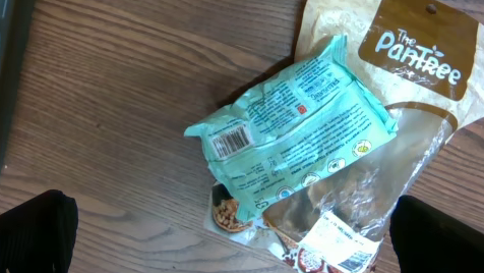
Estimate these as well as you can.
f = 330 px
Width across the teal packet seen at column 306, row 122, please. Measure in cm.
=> ~7.3 centimetres
